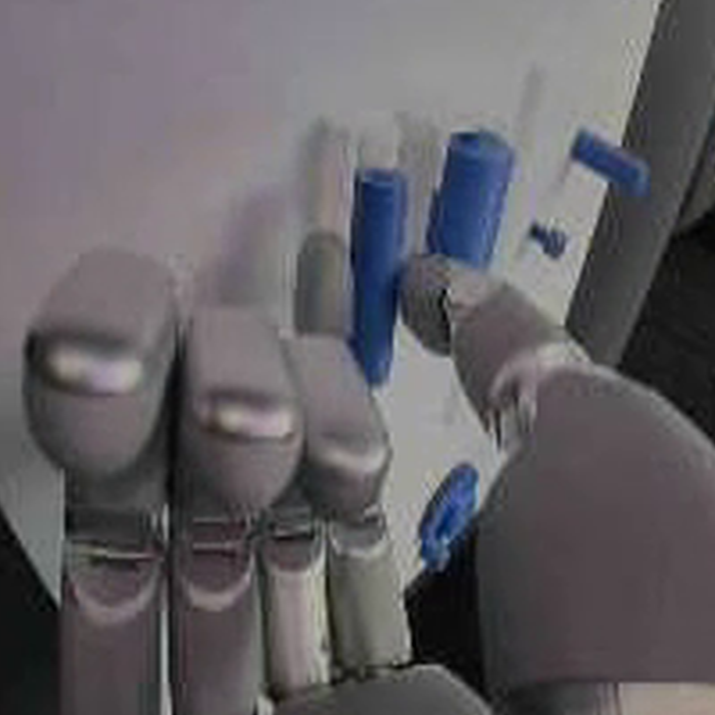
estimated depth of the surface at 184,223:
11.8 cm
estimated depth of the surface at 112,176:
10.0 cm
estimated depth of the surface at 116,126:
9.6 cm
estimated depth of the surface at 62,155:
9.0 cm
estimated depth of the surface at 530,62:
18.4 cm
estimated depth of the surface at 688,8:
29.8 cm
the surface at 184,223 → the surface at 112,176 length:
2.2 cm
